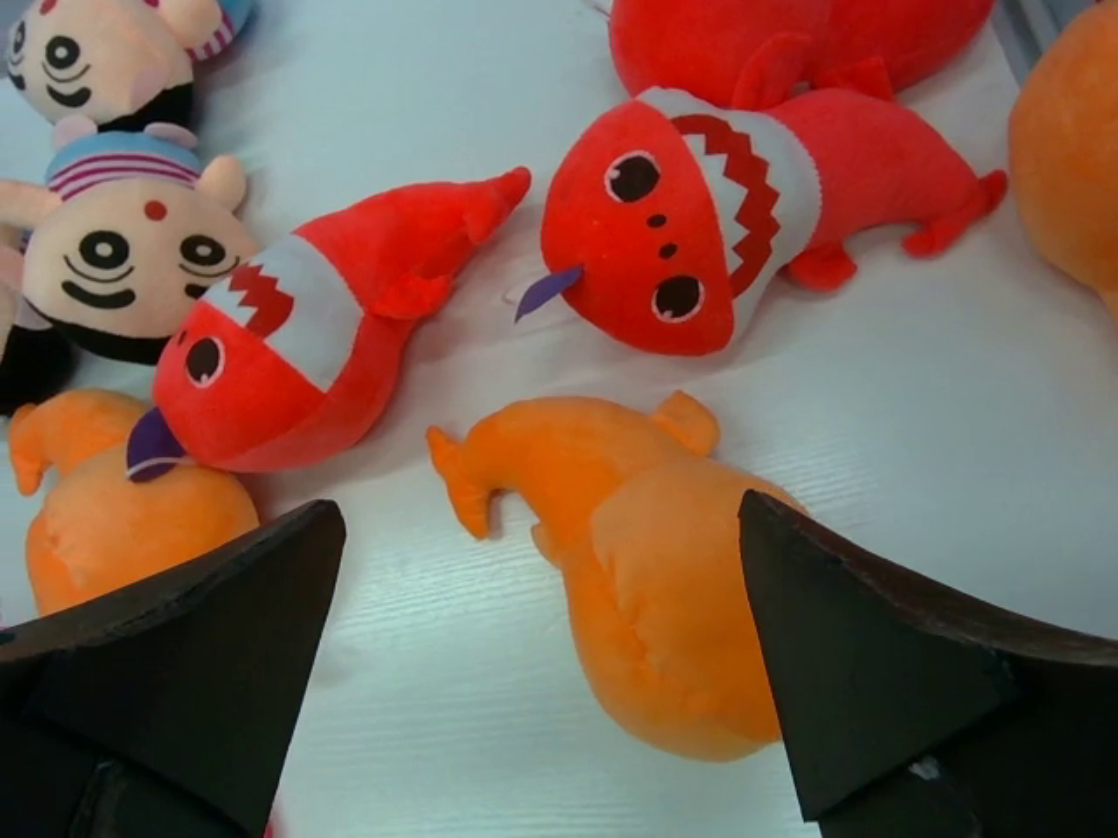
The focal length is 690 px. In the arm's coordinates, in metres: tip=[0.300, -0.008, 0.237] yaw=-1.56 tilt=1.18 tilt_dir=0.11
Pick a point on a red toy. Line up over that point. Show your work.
Red toy: pixel (276, 374)
Spot straight below the gripper: (632, 564)
Offset right in the picture ≈ -0.158 m
Offset up in the picture ≈ 0.090 m
Picture right, in the arm's axes = (cos(yaw), sin(yaw)) = (cos(-1.56), sin(-1.56)) = (0.011, -1.000)
Picture up, in the arm's axes = (-sin(yaw), cos(yaw)) = (1.000, 0.011)
Move = offset right × picture right + offset up × picture up = -0.158 × (0.011, -1.000) + 0.090 × (1.000, 0.011) = (0.088, 0.159) m
Target = tip + move = (0.300, -0.008) + (0.088, 0.159) = (0.388, 0.151) m
Length of the move = √(0.088² + 0.159²) = 0.182 m
Lined up to begin with (within 0.02 m)? 0.182 ≥ 0.02, so no
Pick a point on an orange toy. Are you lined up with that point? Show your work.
Orange toy: pixel (107, 531)
Spot straight below the gripper: (632, 564)
Offset right in the picture ≈ -0.248 m
Offset up in the picture ≈ 0.023 m
Picture right, in the arm's axes = (cos(yaw), sin(yaw)) = (cos(-1.56), sin(-1.56)) = (0.011, -1.000)
Picture up, in the arm's axes = (-sin(yaw), cos(yaw)) = (1.000, 0.011)
Move = offset right × picture right + offset up × picture up = -0.248 × (0.011, -1.000) + 0.023 × (1.000, 0.011) = (0.020, 0.248) m
Target = tip + move = (0.300, -0.008) + (0.020, 0.248) = (0.320, 0.240) m
Length of the move = √(0.020² + 0.248²) = 0.249 m
Lined up (within 0.02 m)? 0.249 ≥ 0.02, so no
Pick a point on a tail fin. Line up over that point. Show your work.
Tail fin: pixel (467, 496)
Spot straight below the gripper: (632, 564)
Offset right in the picture ≈ -0.098 m
Offset up in the picture ≈ 0.045 m
Picture right, in the arm's axes = (cos(yaw), sin(yaw)) = (cos(-1.56), sin(-1.56)) = (0.011, -1.000)
Picture up, in the arm's axes = (-sin(yaw), cos(yaw)) = (1.000, 0.011)
Move = offset right × picture right + offset up × picture up = -0.098 × (0.011, -1.000) + 0.045 × (1.000, 0.011) = (0.044, 0.098) m
Target = tip + move = (0.300, -0.008) + (0.044, 0.098) = (0.344, 0.090) m
Length of the move = √(0.044² + 0.098²) = 0.107 m
Lined up to begin with (within 0.02 m)? 0.107 ≥ 0.02, so no
